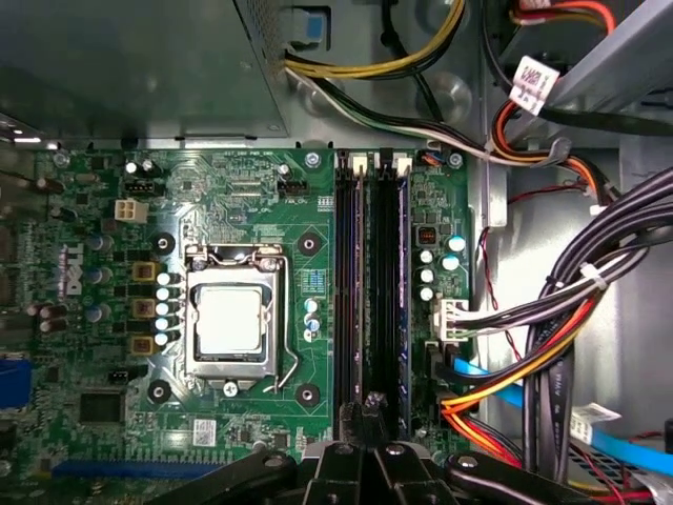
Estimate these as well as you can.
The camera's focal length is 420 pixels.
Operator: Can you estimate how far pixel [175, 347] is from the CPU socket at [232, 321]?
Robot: Taking depth into account, the CPU socket at [232, 321] and pixel [175, 347] are 34 millimetres apart.
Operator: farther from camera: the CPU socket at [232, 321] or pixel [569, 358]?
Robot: Of the CPU socket at [232, 321] and pixel [569, 358], the one farther from the camera is the CPU socket at [232, 321].
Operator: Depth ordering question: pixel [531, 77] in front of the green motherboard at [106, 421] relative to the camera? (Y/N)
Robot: Y
